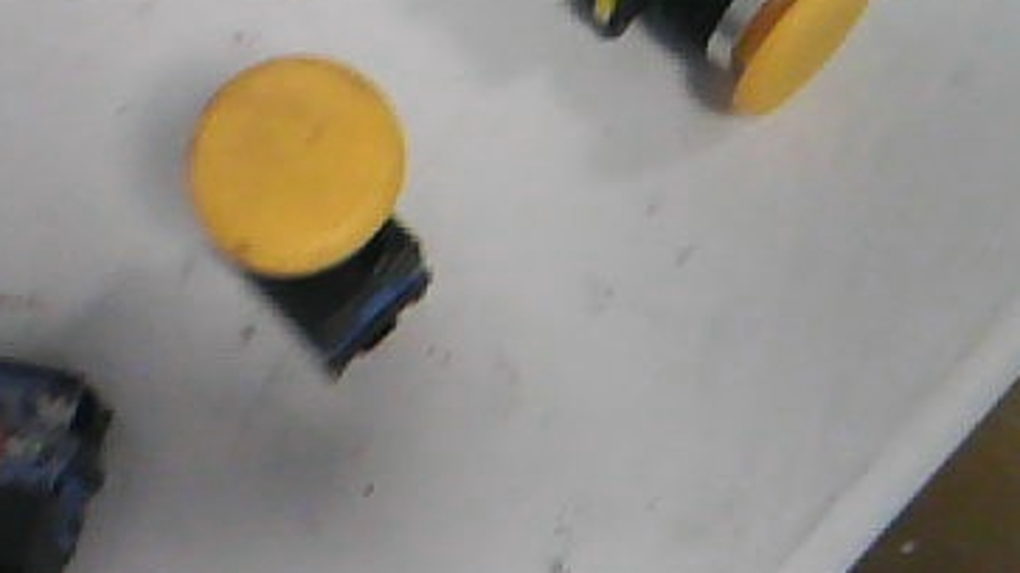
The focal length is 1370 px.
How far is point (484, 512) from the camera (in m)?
0.269
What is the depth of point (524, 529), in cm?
26.7
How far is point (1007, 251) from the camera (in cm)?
27.0
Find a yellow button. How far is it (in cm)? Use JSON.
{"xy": [302, 155], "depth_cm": 21.6}
